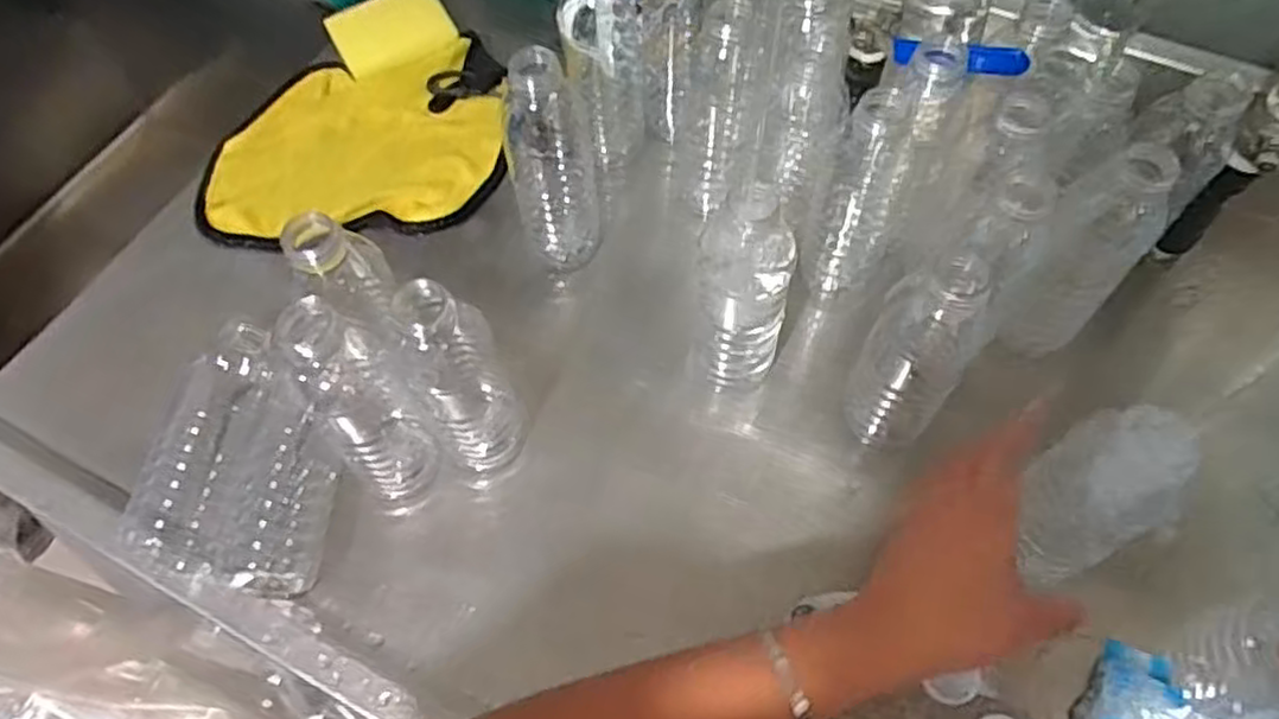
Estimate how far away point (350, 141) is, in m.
0.680
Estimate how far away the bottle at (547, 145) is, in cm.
57.5
